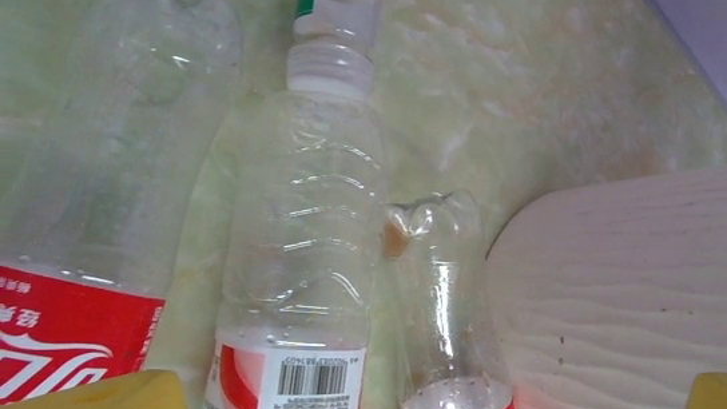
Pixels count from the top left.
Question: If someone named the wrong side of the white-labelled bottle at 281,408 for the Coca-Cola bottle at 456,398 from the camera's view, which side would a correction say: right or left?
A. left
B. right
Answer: B

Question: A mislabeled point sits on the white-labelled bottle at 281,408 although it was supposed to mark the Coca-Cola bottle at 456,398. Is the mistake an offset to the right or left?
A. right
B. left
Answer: B

